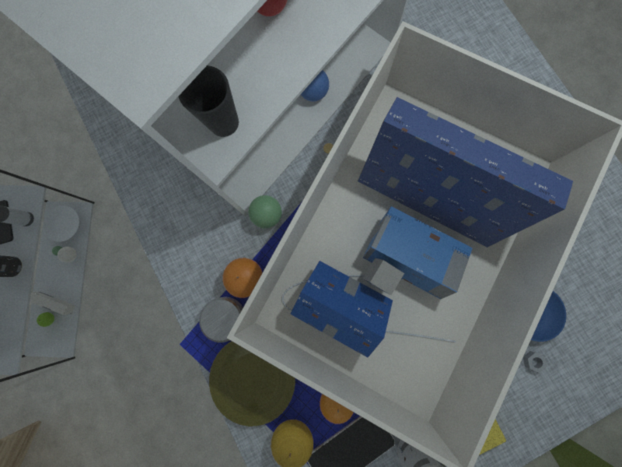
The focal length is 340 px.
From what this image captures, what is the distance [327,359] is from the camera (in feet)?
2.184

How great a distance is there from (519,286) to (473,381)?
0.183 meters

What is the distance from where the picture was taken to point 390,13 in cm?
68.4

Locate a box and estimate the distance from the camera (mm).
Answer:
[420, 253], 612 mm

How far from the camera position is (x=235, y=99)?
1.716 feet

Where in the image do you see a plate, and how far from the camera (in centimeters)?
(249,387), 66.2 centimeters

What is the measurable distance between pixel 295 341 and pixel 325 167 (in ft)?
1.145

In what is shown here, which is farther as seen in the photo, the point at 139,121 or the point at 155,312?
the point at 155,312

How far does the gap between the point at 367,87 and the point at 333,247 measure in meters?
0.306

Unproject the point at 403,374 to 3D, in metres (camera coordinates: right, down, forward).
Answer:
(0.180, 0.275, 0.657)

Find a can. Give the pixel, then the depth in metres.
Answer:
[219,318], 0.652 metres

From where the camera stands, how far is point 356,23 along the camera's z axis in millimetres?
534

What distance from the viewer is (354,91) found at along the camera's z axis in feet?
2.447

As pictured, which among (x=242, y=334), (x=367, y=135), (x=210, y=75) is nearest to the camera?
(x=210, y=75)

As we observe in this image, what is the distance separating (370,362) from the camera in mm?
662

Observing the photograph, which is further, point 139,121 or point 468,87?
point 468,87

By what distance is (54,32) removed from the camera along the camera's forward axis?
317 millimetres

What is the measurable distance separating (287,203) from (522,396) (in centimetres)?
59.6

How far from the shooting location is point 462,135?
51.5 cm

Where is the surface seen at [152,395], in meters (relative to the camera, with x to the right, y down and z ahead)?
(-0.659, 0.669, 1.398)
